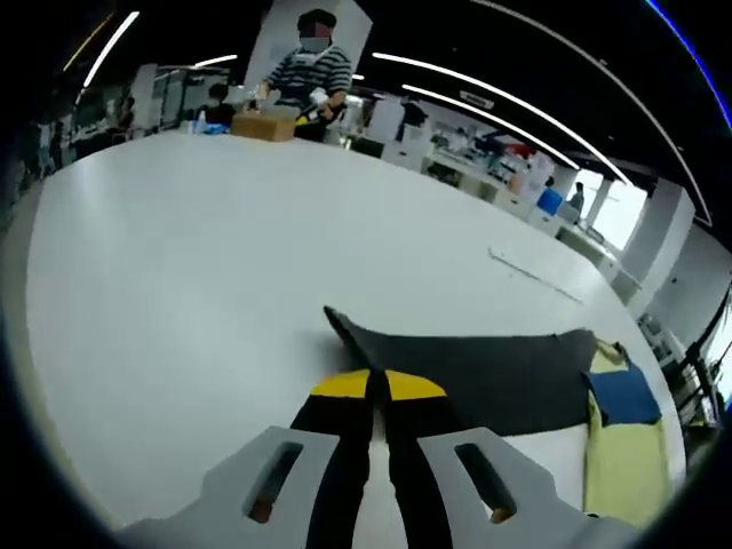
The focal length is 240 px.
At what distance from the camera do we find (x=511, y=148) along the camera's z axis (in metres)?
5.018

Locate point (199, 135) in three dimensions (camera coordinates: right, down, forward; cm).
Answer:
(-86.7, -65.5, 81.7)

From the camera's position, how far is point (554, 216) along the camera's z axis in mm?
2049

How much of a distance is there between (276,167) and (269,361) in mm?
541

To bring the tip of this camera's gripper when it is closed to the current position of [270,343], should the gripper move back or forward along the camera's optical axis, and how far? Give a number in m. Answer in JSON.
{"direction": "forward", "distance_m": 0.049}

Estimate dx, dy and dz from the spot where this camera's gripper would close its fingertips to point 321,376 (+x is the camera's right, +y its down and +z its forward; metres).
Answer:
(-0.038, 0.029, 0.041)

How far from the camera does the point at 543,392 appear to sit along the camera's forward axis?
191 mm

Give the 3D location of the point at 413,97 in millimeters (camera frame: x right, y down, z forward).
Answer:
(971, -4484, 5156)

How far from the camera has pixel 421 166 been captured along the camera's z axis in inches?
86.31

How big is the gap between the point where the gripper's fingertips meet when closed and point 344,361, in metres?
0.065

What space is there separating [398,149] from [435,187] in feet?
4.956

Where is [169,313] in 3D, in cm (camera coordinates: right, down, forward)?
(-18.2, 3.9, 15.3)

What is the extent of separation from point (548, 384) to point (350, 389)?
0.250 metres

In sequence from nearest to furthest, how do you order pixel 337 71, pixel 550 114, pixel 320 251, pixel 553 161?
pixel 320 251 → pixel 337 71 → pixel 550 114 → pixel 553 161

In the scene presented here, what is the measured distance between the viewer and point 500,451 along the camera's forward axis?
0.154ft

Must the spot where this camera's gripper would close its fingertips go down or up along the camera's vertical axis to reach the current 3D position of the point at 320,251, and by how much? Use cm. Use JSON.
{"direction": "up", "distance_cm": 7.3}

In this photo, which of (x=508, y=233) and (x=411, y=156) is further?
(x=411, y=156)

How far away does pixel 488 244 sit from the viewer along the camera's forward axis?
507 mm

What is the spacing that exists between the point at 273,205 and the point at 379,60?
6222 mm

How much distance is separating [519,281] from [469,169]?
252.6 cm

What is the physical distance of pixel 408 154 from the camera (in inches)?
83.41

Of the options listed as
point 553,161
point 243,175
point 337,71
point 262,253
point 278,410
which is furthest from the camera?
point 553,161

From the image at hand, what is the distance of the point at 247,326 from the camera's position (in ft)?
0.585

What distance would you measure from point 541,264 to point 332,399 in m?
0.629

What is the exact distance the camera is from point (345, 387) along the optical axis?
3.53 inches

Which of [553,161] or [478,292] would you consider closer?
[478,292]

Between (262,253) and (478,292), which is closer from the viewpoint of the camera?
(262,253)
